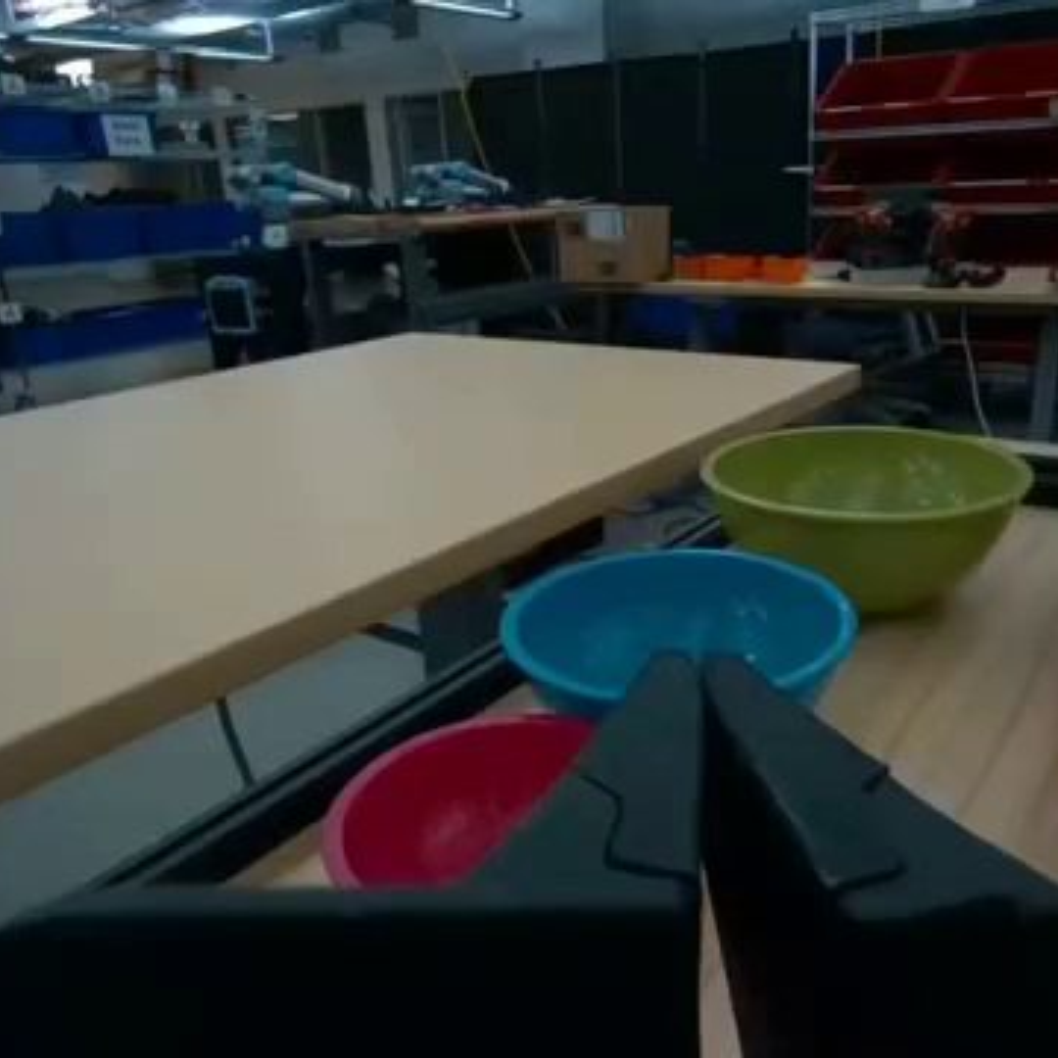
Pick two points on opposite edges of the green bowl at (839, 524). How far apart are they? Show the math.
Physical size ≈ 15.2 cm
Opposite edges: (724, 520), (1009, 520)
Size in the image = 1009 - 724 = 285 px
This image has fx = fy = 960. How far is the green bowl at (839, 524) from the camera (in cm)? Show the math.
Depth = focal length * physical size / size in the image = 960 * 15.2 / 285 = 51.2 cm
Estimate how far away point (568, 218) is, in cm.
323.4
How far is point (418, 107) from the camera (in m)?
5.112
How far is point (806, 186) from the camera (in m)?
4.690
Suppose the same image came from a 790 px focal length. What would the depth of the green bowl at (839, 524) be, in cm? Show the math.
Depth = focal length * physical size / size in the image = 790 * 15.2 / 285 = 42.1 cm
